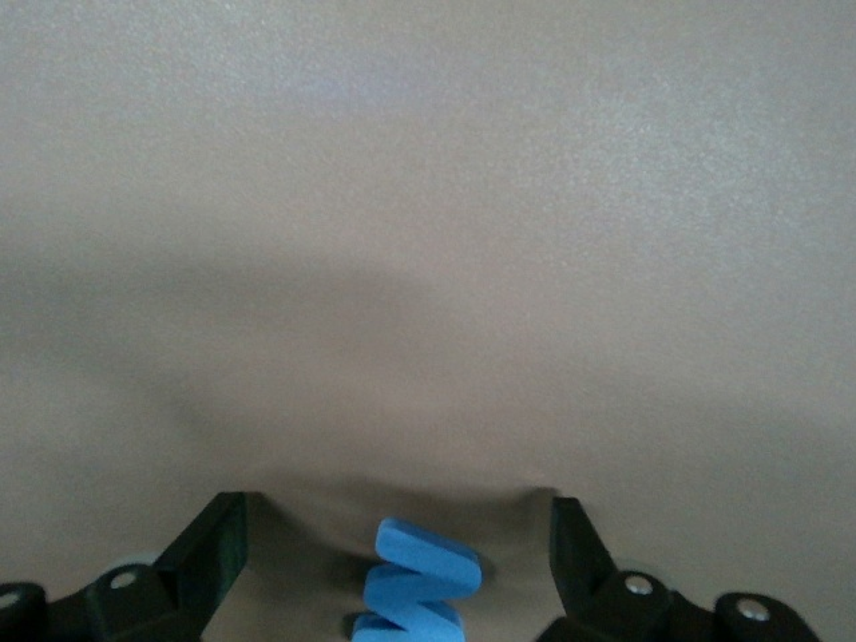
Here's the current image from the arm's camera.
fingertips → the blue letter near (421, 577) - 3 centimetres
